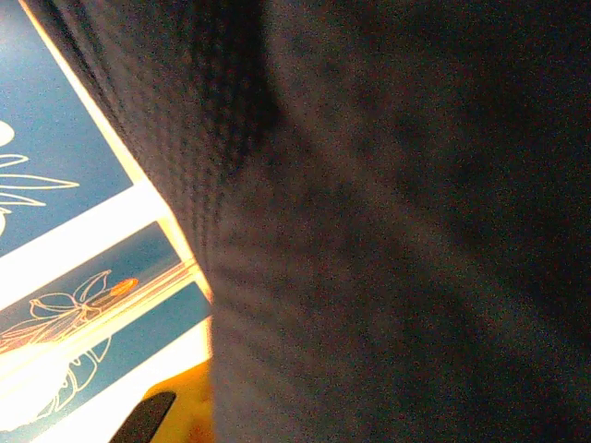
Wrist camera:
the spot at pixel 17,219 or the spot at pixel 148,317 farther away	spot at pixel 148,317
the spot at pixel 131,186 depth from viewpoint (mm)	547
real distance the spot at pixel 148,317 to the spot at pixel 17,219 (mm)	464
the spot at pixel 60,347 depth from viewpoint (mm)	789
